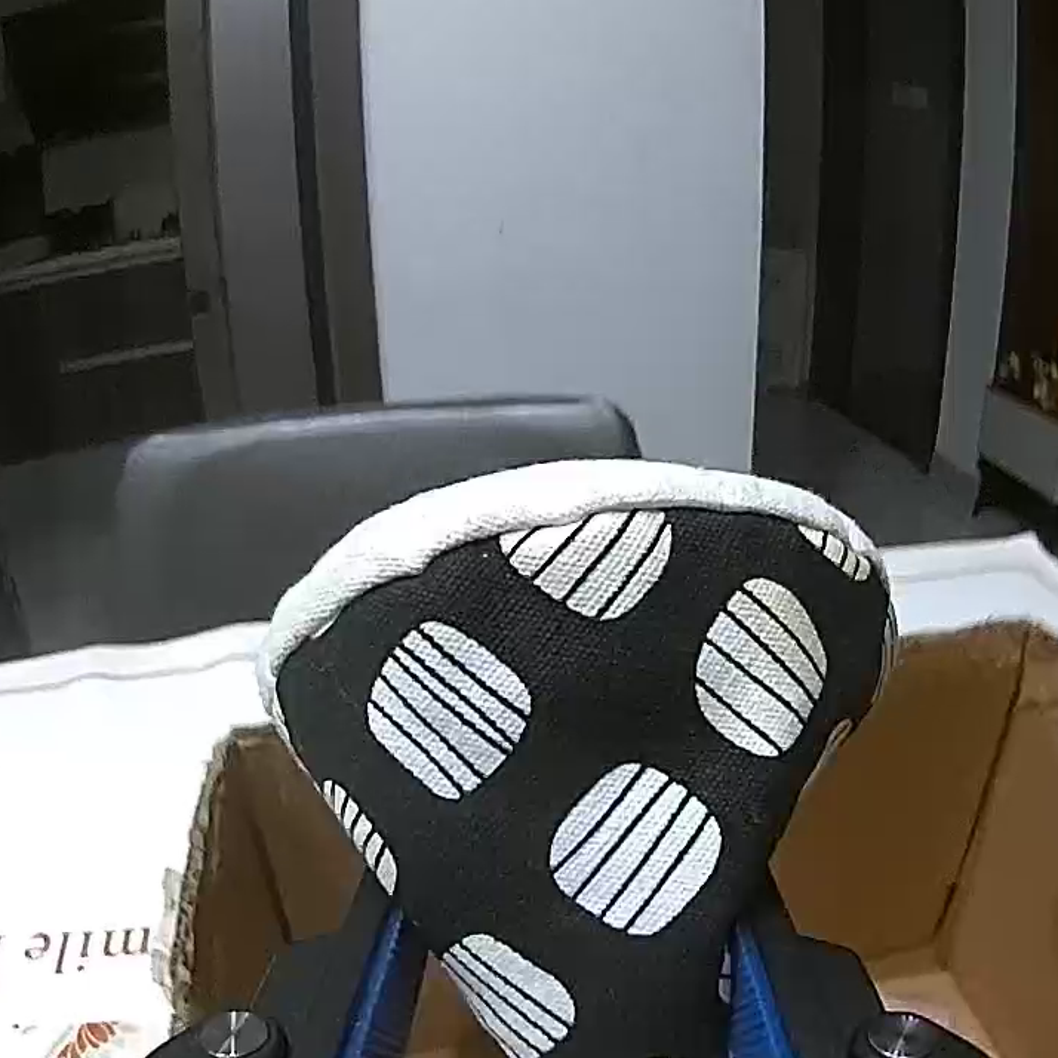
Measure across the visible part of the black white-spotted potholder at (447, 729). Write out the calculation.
Real size ≈ 5.9 cm
Opposite edges: (264, 660), (770, 852)
Size in the image = √((770 - 264)² + (852 - 660)²) = 541 px
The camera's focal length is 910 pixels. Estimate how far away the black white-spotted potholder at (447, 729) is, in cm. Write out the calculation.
Depth = focal length · real size / size in the image = 910 · 5.9 / 541 = 9.9 cm
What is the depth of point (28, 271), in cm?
265.7
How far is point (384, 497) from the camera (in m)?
0.581
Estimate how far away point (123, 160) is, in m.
2.780
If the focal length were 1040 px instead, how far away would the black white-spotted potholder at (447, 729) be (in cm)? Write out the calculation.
Depth = focal length · real size / size in the image = 1040 · 5.9 / 541 = 11.3 cm
